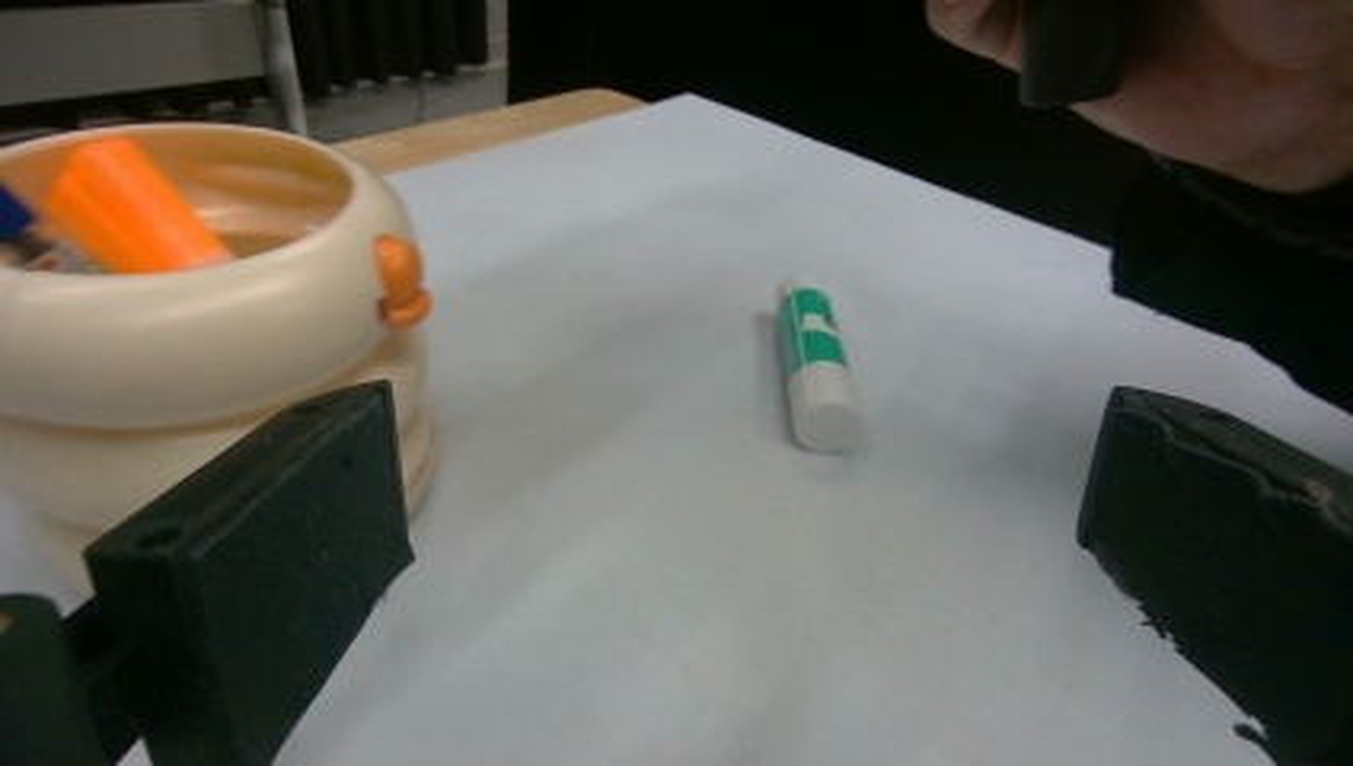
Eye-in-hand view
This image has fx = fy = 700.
> Compute the depth of the orange marker seen at (119, 209) in camera coordinates. In inches, please. Leave out the unit.
6.7
> How wide must the gripper open to fit around the highlighter seen at (824, 410) (inches)? Leave out the unit.
0.9
> Please tell me the depth of the highlighter seen at (824, 410) as seen from the camera. In inches, please. Leave out the unit.
10.1
